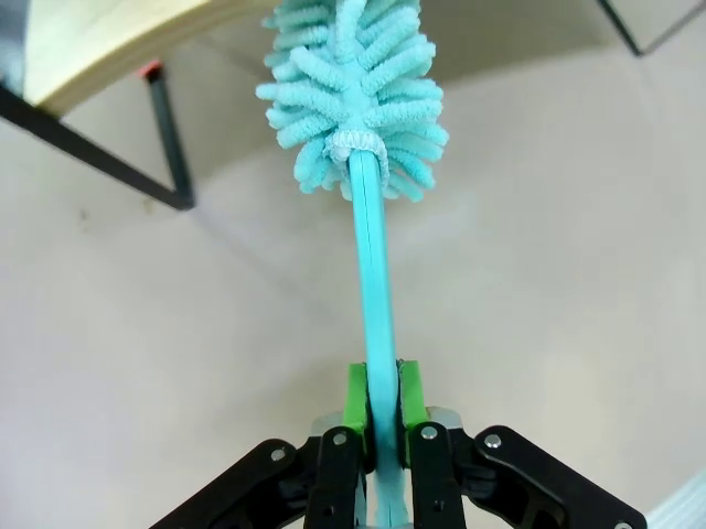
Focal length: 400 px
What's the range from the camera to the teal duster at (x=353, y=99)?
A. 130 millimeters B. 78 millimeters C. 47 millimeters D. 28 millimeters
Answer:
A
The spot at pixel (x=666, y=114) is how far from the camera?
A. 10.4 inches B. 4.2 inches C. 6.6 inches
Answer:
A
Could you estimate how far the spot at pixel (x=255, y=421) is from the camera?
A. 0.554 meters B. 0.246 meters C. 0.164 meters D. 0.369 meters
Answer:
B
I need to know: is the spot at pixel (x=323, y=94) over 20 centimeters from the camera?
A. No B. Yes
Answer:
A
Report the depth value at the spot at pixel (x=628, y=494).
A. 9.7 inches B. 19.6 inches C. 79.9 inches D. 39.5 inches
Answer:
A
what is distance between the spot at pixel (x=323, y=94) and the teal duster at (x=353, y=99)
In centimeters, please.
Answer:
1.1 centimeters
